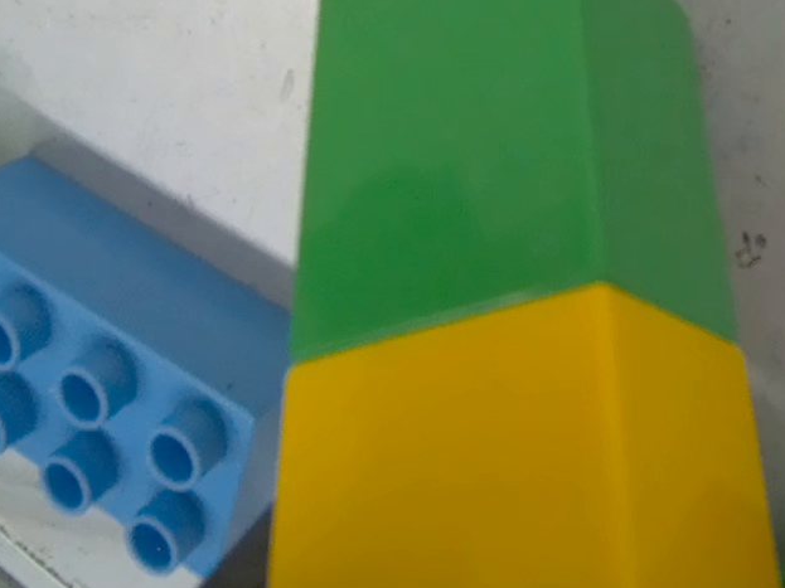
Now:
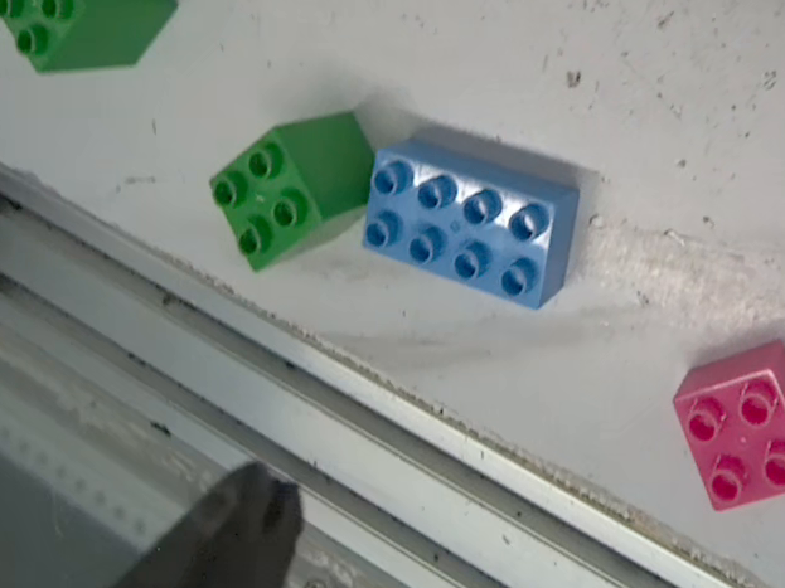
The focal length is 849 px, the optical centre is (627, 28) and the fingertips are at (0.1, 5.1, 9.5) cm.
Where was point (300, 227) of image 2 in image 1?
out of view
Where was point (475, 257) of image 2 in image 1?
[84, 468]
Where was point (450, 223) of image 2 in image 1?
[44, 388]
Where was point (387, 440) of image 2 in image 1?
out of view
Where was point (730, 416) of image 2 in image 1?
out of view
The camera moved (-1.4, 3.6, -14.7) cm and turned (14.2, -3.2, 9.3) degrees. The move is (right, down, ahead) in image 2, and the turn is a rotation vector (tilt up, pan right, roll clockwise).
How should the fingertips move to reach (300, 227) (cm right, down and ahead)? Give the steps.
In image 1: out of view, so can't triangulate
Depth ~ 25.6 cm
Right of the camera ~ -9.9 cm
Down from the camera ~ 5.6 cm
From the fingertips = (right, down, depth) - fingertips = (-9.9, 5.6, 25.6) - (0.1, 5.1, 9.5) = (-10.0, 0.5, 16.1) cm
Between the fingers? no
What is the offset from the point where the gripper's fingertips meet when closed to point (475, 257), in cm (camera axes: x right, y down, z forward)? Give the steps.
In image 1: (84, 468)
Lens distortion: small
Without the rotation = (84, 468) rotated by (-14.2, 3.2, -9.3) degrees = (158, 858)
Disparity in y = 858 - 257 = 601 px
Pixels from centre = 858 - 28 = 830 px
Depth = (focal length * move down - pixels from centre * move ahead) / disparity = (849 * 3.6 - 830 * (-14.7)) / 601 = (3056.4 - (-12201)) / 601 = 15257.4 / 601 = 25.4 cm
Right of the camera ~ -4.6 cm
Down from the camera ~ 6.4 cm
From the fingertips = (right, down, depth) - fingertips = (-4.6, 6.4, 25.4) - (0.1, 5.1, 9.5) = (-4.7, 1.3, 15.9) cm
Between the fingers? no
